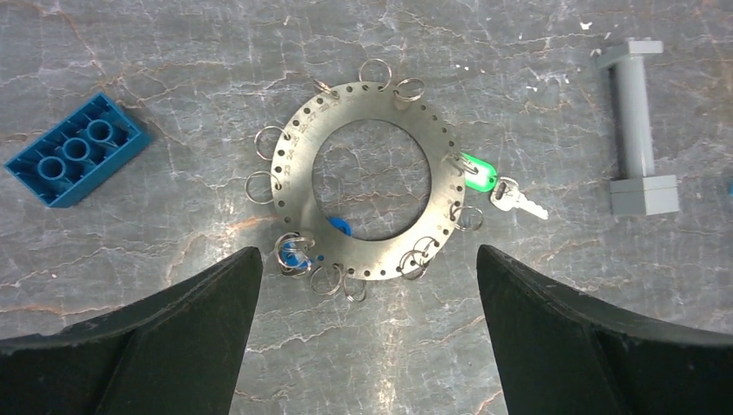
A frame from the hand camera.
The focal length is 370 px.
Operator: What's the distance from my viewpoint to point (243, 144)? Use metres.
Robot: 0.248 m from the camera.
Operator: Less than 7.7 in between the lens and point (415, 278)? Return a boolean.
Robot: false
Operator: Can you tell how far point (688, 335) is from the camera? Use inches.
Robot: Close to 2.6 in.
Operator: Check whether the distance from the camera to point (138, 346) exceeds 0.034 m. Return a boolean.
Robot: true
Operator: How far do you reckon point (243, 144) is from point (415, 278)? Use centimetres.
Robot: Roughly 15.2 cm in a straight line.
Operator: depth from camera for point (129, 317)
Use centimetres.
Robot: I'd say 8.1 cm.
